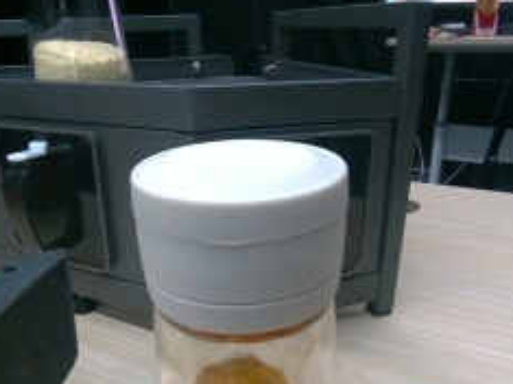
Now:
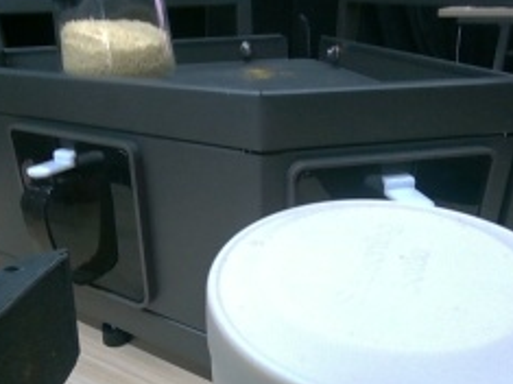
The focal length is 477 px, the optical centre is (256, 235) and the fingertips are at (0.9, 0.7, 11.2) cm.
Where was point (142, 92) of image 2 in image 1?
[100, 91]
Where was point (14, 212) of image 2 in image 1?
out of view
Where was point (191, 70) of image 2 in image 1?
[145, 81]
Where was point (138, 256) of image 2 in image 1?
[100, 226]
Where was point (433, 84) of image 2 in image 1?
[323, 81]
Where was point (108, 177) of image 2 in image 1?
[74, 164]
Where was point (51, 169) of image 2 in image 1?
[27, 155]
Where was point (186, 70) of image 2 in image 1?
[142, 81]
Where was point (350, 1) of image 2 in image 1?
[281, 26]
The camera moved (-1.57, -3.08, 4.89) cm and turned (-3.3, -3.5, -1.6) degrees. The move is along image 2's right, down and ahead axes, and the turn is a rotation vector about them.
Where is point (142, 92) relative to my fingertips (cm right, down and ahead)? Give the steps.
In image 1: (100, 91)
Lens distortion: small
Without the rotation = (100, 91) rotated by (3.3, 3.5, 1.6) degrees = (133, 59)
Disparity in y = 59 - 92 = -33 px
Pixels from centre = 59 - 235 = -176 px
Depth = (focal length * move down - pixels from centre * move ahead) / disparity = (477 * (-3.08) - (-176) * 4.89) / (-33) = (-1469.16 - (-860.64)) / (-33) = -608.52 / (-33) = 18.4 cm
Right of the camera = (x - centre x) * depth / focal length = (142 - 256) * 18.4 / 477 = -4.4 cm
Down from the camera = (y - centre y) * depth / focal length = (92 - 235) * 18.4 / 477 = -5.5 cm
Offset = (right, down, depth) - fingertips = (-4.4, -5.5, 18.4) - (0.9, 0.7, 11.2) = (-5.3, -6.2, 7.2) cm
Between the fingers? no
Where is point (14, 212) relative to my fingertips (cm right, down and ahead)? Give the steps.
In image 1: out of view, so can't triangulate
Estimated depth ~ 25.7 cm
Right of the camera ~ -13.2 cm
Down from the camera ~ -1.2 cm
Offset = (right, down, depth) - fingertips = (-13.2, -1.2, 25.7) - (0.9, 0.7, 11.2) = (-14.1, -1.9, 14.5) cm
Between the fingers? no
